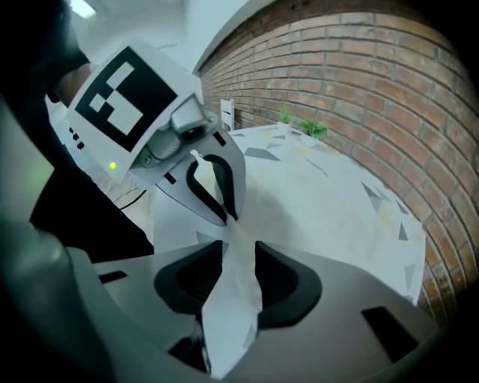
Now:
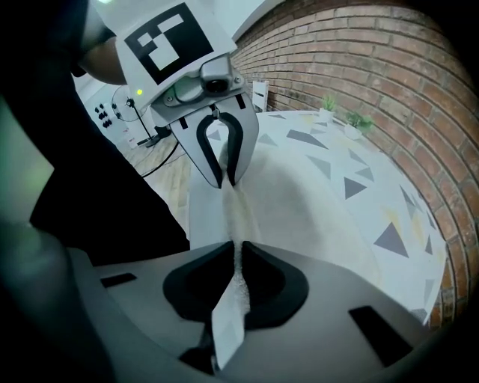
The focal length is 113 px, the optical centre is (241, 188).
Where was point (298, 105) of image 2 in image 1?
[261, 120]
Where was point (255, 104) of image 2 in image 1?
[225, 122]
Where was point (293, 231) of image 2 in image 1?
[241, 245]
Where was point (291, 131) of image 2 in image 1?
[248, 149]
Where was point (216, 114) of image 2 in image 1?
moved
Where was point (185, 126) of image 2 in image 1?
moved
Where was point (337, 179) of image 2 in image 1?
[288, 190]
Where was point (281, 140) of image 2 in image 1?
hidden
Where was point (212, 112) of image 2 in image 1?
moved
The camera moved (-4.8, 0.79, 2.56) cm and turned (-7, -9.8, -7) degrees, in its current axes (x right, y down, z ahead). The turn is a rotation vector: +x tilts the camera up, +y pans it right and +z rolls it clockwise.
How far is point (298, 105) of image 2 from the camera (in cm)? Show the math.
In image 1: (261, 120)
Lens distortion: too large to triangulate
Estimated depth ≈ 56.8 cm
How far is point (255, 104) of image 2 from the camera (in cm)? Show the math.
In image 1: (225, 122)
Lens distortion: too large to triangulate
Estimated depth ≈ 100.1 cm
